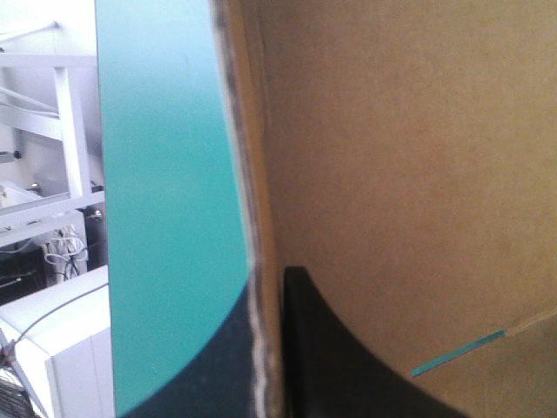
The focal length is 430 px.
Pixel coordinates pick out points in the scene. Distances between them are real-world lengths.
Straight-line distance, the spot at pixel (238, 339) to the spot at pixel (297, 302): 1.9 cm.
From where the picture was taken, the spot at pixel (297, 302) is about 9.6 cm away.
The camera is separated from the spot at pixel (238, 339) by 8.1 cm.
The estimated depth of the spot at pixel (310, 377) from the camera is 6.9 cm.
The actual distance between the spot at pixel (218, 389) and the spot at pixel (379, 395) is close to 2.4 cm.
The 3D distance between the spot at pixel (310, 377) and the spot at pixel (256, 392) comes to 0.9 cm.
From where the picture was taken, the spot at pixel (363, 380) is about 6.7 cm away.
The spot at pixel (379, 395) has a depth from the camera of 6.2 cm.
